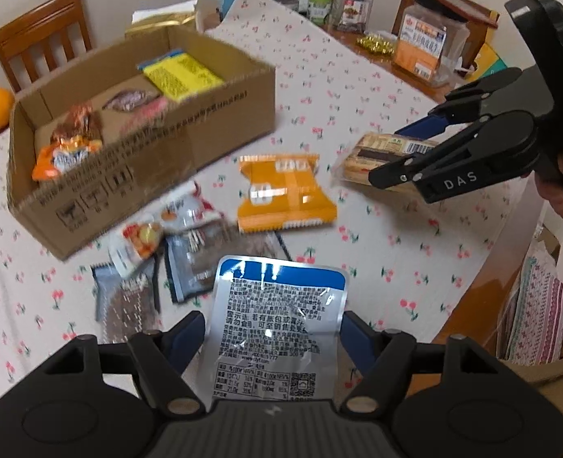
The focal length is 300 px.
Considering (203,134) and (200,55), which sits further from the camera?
(200,55)

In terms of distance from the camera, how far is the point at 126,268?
0.197 m

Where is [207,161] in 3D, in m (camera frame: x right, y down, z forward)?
(-0.067, -0.062, 0.268)

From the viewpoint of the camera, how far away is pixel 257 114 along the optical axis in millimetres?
267

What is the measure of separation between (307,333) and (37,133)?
1.355 ft

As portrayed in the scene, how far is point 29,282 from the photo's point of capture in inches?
7.79

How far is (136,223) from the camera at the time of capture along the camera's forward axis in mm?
226

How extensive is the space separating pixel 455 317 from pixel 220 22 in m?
0.637

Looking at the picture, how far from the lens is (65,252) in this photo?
20.6 centimetres

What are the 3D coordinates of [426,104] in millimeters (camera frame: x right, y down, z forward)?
(204, -178, 368)

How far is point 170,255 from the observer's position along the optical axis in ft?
0.693

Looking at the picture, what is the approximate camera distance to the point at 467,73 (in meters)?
0.743

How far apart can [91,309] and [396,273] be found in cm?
23.8

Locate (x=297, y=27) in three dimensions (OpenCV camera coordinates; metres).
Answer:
(0.030, -0.356, 0.449)

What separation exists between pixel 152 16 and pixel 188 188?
0.404 m

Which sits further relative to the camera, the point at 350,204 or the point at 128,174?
the point at 350,204

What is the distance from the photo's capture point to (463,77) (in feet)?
2.444

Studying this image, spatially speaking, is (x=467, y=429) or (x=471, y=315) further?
(x=471, y=315)

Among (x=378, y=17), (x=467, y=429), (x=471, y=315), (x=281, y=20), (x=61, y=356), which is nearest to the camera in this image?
(x=467, y=429)

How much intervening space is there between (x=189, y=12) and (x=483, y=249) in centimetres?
54.5

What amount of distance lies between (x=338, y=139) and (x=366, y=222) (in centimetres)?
10.4

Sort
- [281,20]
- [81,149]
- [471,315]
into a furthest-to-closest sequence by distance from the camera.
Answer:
[281,20] > [81,149] > [471,315]

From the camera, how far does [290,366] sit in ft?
0.432
